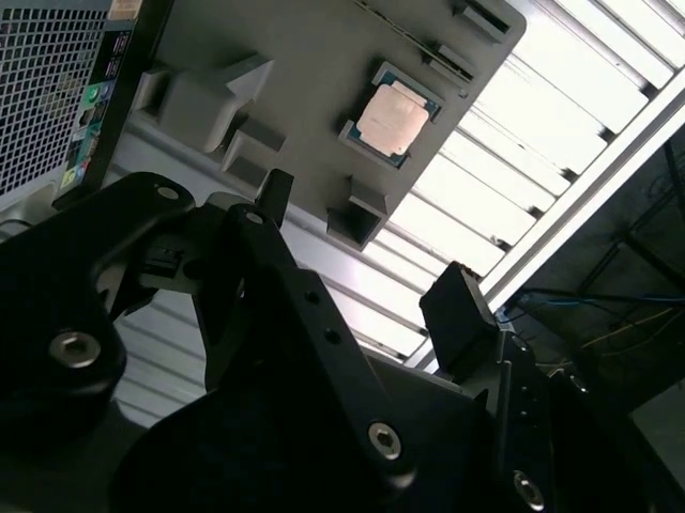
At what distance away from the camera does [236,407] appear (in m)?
0.067

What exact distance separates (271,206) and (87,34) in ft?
0.665

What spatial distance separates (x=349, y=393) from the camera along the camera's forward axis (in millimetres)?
65

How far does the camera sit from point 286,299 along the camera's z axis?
0.081 metres

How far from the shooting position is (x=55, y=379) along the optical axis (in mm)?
52

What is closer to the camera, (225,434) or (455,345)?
(225,434)

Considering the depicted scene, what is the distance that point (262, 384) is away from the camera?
0.073 meters

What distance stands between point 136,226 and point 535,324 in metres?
1.511

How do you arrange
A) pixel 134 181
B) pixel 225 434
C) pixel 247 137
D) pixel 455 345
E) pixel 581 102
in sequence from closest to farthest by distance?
pixel 225 434 < pixel 134 181 < pixel 455 345 < pixel 247 137 < pixel 581 102

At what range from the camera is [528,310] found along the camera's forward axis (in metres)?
1.374

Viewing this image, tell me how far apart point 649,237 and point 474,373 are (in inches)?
57.19

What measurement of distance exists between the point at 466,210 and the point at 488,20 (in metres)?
0.148

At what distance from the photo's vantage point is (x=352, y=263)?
0.395 metres

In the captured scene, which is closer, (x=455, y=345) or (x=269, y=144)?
(x=455, y=345)

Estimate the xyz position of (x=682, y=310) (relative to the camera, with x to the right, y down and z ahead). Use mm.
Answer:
(1122, 185, 1376)

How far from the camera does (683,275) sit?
4.214 ft

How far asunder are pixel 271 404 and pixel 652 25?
1.228ft

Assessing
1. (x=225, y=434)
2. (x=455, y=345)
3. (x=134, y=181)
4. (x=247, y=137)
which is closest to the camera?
(x=225, y=434)

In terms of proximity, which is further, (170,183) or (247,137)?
(247,137)

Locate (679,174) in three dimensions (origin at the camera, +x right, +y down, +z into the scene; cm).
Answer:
(88.1, -20.8, 109.1)

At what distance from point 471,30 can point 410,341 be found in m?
0.288

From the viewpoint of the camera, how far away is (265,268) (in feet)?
0.293

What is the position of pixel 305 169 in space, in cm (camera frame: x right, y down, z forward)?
(-2.9, -6.9, 34.5)
